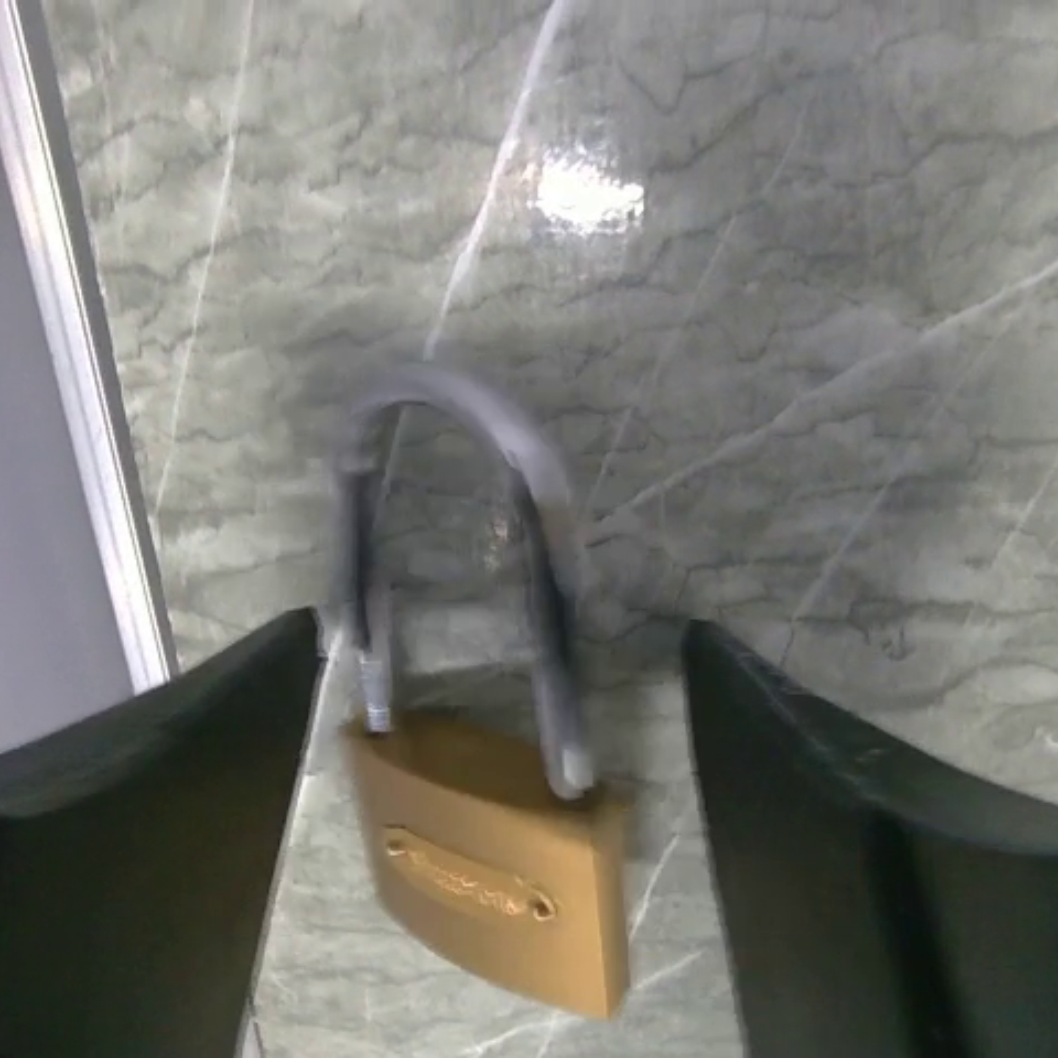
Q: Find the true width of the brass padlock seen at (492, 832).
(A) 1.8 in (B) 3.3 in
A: A
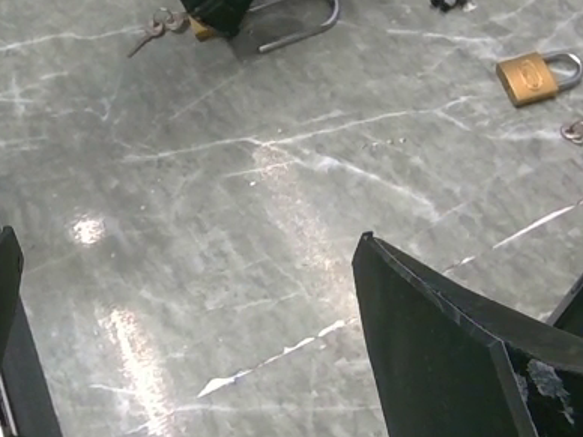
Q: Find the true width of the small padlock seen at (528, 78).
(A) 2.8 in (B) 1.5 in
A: B
